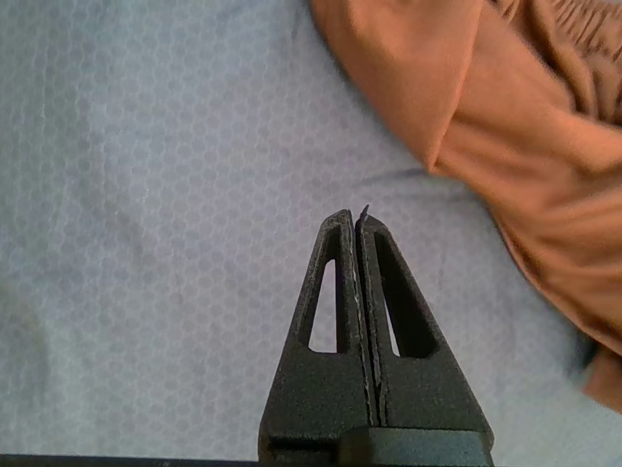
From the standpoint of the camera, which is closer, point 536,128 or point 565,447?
point 536,128

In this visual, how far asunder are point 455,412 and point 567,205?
0.670 ft

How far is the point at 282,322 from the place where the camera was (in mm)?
226

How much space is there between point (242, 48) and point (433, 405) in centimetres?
19.0

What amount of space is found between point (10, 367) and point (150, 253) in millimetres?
84

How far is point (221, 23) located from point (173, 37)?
25mm

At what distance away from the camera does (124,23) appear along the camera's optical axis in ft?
0.641

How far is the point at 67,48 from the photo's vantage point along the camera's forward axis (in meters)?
0.192

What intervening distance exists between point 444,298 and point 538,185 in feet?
0.281

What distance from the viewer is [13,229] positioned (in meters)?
0.196

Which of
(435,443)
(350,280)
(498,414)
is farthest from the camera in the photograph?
(498,414)

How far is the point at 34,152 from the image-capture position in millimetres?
194

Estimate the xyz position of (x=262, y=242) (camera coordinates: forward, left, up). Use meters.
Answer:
(0.217, 0.025, -0.005)

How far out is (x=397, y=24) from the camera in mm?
190

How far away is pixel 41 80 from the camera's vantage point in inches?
7.57

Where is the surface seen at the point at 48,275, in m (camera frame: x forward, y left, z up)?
(0.196, 0.122, -0.019)

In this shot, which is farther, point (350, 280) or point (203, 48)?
point (203, 48)

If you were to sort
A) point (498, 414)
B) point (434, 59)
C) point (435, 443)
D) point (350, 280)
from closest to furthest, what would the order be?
point (435, 443), point (350, 280), point (434, 59), point (498, 414)

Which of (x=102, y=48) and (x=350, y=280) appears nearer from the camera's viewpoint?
(x=350, y=280)

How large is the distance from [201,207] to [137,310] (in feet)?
0.190

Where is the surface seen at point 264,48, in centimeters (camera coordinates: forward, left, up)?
(21.2, 2.3, 9.2)

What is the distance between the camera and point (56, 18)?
19.2 cm

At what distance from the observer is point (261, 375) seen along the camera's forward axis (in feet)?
0.736
